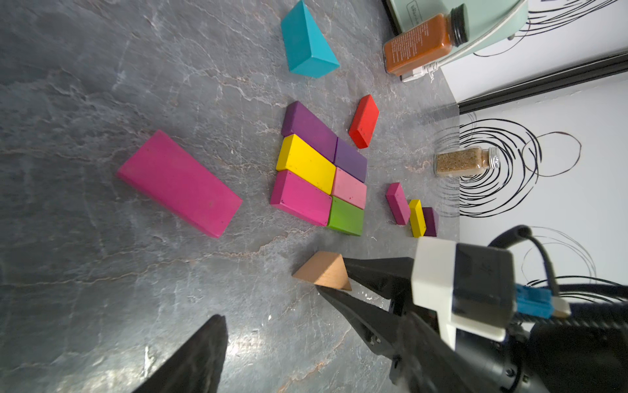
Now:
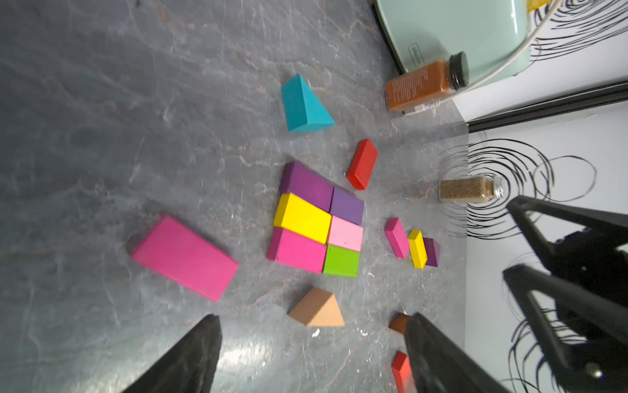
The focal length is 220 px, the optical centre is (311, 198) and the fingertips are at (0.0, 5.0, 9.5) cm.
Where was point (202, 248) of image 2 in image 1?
[200, 174]
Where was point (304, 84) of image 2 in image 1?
[308, 13]
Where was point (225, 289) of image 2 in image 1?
[226, 226]
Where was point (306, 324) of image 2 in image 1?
[312, 282]
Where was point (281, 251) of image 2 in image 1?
[285, 194]
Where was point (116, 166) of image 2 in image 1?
[96, 68]
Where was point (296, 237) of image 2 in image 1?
[301, 183]
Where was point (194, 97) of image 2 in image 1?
[186, 9]
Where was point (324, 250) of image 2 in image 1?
[329, 201]
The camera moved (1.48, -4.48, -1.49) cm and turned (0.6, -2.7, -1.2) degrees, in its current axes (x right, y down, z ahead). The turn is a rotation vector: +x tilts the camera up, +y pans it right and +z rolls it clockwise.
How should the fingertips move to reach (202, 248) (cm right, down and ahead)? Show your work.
Match in image 1: (200, 174)
Lens distortion: small
Corrected for the turn = (200, 174) rotated by (-0.6, 2.7, 1.2) degrees = (213, 175)
Disparity in y = 175 - 248 = -73 px
Pixels from centre = 175 - 198 = -23 px
Depth = (focal length · move down - pixels from centre · move ahead) / disparity = (220 · (-4.48) - (-23) · (-1.49)) / (-73) = (-985.6 - 34.27) / (-73) = -1019.87 / (-73) = 14.0 cm
Right of the camera ≈ -6.9 cm
Down from the camera ≈ 3.0 cm
From the fingertips = (right, down, depth) - fingertips = (-6.9, 3.0, 14.0) - (0.0, 5.0, 9.5) = (-6.9, -2.0, 4.5) cm
If I closed now, would that point be between the fingertips? no
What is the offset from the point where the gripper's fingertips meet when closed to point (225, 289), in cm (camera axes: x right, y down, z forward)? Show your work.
Match in image 1: (226, 226)
Lens distortion: small
Corrected for the turn = (226, 226) rotated by (-0.6, 2.7, 1.2) degrees = (237, 226)
Disparity in y = 226 - 289 = -63 px
Pixels from centre = 226 - 198 = 28 px
Depth = (focal length · move down - pixels from centre · move ahead) / disparity = (220 · (-4.48) - 28 · (-1.49)) / (-63) = (-985.6 - (-41.72)) / (-63) = -943.88 / (-63) = 15.0 cm
Right of the camera ≈ -5.9 cm
Down from the camera ≈ 5.8 cm
From the fingertips = (right, down, depth) - fingertips = (-5.9, 5.8, 15.0) - (0.0, 5.0, 9.5) = (-5.9, 0.8, 5.5) cm
If I closed now, would that point be between the fingertips? no
